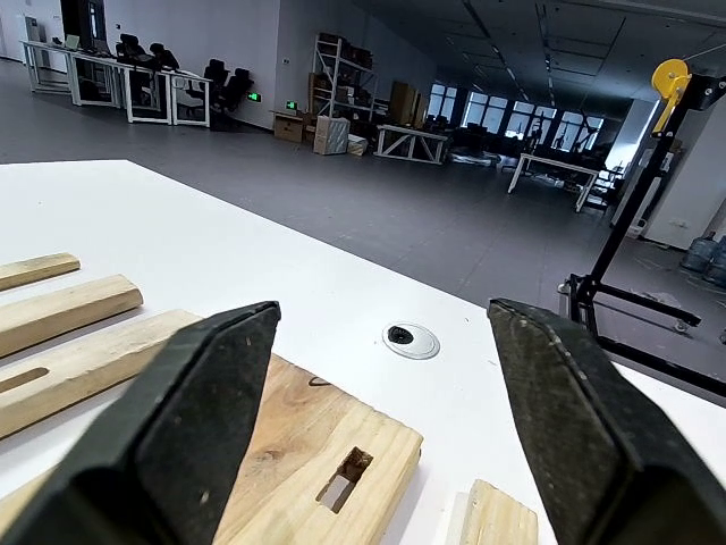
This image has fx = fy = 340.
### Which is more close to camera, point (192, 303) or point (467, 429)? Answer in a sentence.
In the depth comparison of point (192, 303) and point (467, 429), the closer one is point (467, 429).

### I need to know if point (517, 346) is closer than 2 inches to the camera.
No.

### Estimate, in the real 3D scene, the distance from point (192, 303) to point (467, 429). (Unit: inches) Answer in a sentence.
From point (192, 303) to point (467, 429) it is 10.8 inches.

